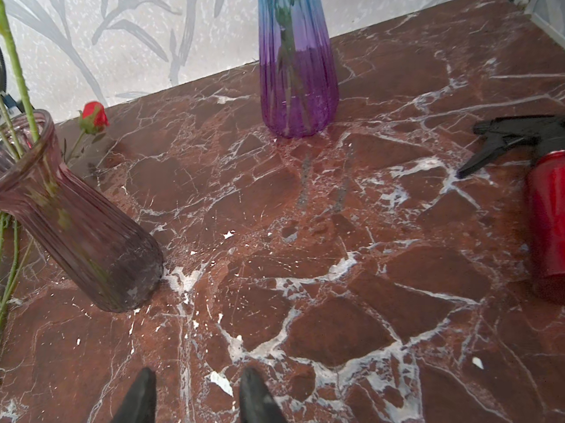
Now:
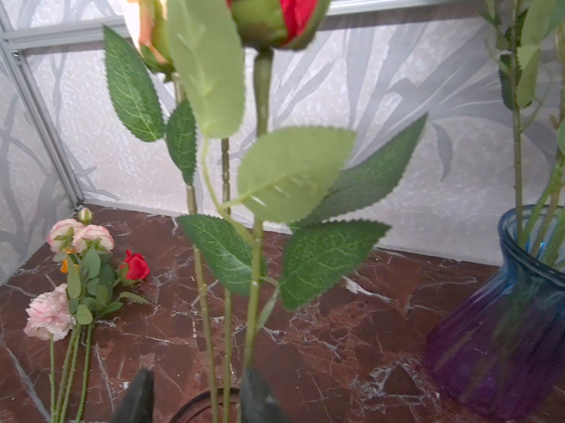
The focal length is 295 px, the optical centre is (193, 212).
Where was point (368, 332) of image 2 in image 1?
[230, 124]
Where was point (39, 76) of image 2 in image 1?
out of view
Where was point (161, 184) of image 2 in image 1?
[60, 90]
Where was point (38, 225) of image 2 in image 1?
out of view
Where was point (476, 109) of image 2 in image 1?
out of view
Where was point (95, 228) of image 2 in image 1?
hidden
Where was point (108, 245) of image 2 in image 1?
hidden
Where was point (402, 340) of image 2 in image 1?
[255, 118]
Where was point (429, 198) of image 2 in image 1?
out of view
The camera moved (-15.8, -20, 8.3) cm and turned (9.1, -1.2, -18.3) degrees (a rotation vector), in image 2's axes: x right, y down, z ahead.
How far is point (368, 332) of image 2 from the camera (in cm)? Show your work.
In image 1: (230, 124)
Lens distortion: small, but non-square pixels can throw off triangulation
Depth by eye ~ 43.8 cm
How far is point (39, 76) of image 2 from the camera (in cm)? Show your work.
In image 1: out of view, so can't triangulate
Depth by eye ~ 68.1 cm
